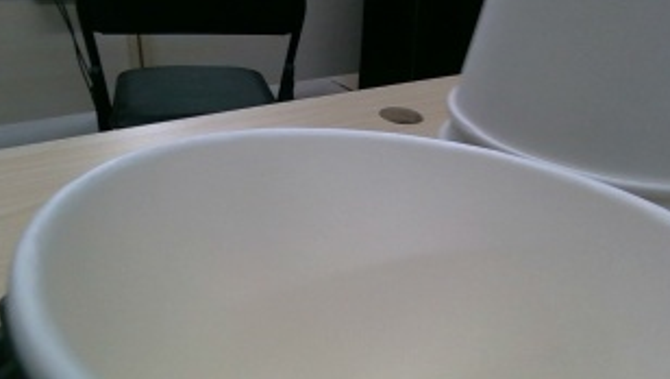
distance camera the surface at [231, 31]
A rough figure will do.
1.0 metres

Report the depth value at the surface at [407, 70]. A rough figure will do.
1.6 metres

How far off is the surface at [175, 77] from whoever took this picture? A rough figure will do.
1.2 metres

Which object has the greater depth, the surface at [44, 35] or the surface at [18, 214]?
The surface at [44, 35]

